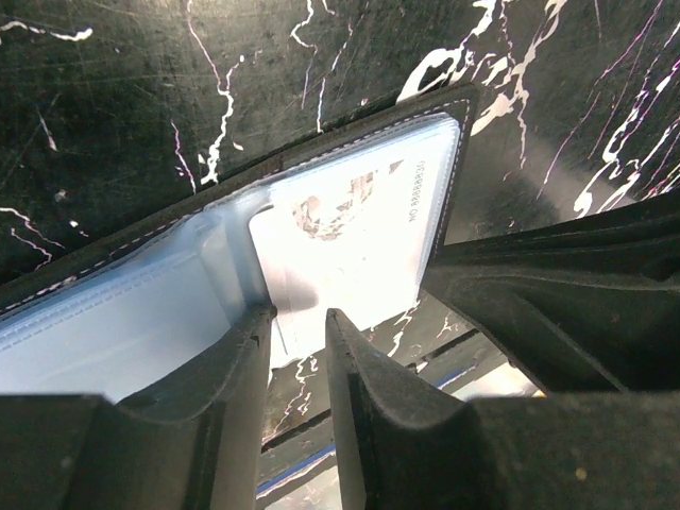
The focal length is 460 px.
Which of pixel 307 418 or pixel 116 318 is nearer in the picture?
pixel 116 318

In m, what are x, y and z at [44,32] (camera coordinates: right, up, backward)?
(-0.043, 0.033, -0.063)

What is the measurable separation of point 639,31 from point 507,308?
104mm

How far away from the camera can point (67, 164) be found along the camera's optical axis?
3.10 inches

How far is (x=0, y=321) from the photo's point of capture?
0.09 meters

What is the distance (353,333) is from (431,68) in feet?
0.23

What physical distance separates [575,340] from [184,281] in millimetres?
119

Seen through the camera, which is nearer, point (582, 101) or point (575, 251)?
point (575, 251)

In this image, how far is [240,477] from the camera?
3.53 inches

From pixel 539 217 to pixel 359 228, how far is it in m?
0.14

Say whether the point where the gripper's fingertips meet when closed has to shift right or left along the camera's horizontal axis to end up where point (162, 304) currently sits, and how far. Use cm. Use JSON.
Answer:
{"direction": "left", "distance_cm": 3.1}

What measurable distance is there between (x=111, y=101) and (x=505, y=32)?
3.93 inches

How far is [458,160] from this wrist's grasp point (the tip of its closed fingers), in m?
0.07

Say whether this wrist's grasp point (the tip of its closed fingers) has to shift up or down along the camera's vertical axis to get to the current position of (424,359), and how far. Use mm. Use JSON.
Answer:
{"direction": "down", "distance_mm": 56}

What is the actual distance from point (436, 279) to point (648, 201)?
0.234 feet

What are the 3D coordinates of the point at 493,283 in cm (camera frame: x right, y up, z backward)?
(5.3, -1.0, -16.4)

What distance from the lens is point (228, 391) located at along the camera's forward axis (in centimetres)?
7.9

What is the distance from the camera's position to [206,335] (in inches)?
5.35

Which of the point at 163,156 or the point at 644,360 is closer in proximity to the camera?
the point at 163,156

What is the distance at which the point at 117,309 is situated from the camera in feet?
0.35

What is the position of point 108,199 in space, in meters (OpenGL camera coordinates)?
(-0.046, 0.011, -0.089)

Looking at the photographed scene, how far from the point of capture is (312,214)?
123 mm

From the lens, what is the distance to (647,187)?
31.9cm

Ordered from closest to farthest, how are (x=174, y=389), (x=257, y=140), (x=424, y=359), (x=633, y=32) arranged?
(x=174, y=389) → (x=257, y=140) → (x=633, y=32) → (x=424, y=359)

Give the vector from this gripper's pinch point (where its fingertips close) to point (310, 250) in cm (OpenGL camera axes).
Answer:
(0.6, 2.1, 1.4)

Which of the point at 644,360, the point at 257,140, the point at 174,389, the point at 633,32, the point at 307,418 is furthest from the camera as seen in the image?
the point at 307,418

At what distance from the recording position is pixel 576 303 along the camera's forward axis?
0.487 ft
